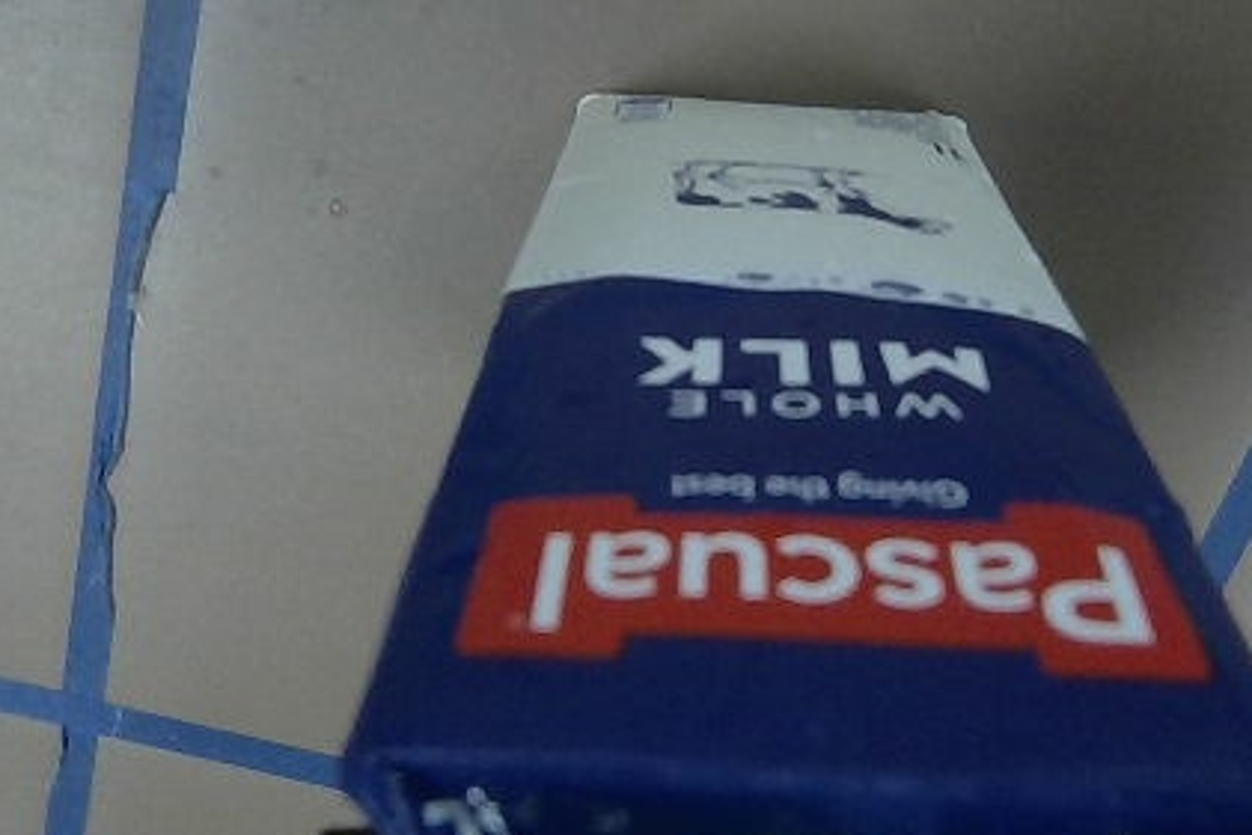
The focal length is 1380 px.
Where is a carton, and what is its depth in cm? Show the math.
Pixel: (804, 557)
Opposite edges: (405, 582), (1211, 582)
Apparent span = 1211 - 405 = 806 px
Physical span ≈ 6.7 cm
Depth = focal length · physical span / apparent span = 1380 · 6.7 / 806 = 11.5 cm
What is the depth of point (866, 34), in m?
0.26
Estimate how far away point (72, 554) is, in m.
0.31
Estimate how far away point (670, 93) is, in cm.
26.2
